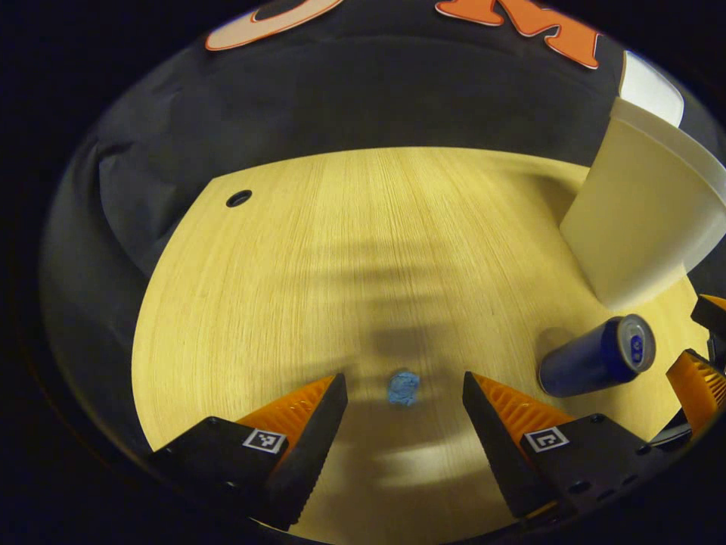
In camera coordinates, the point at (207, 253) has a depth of 299mm.
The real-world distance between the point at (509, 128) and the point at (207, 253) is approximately 592mm.
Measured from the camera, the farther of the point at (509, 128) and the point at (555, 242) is the point at (509, 128).
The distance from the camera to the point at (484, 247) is 254mm.
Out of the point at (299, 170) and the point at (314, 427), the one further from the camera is the point at (299, 170).
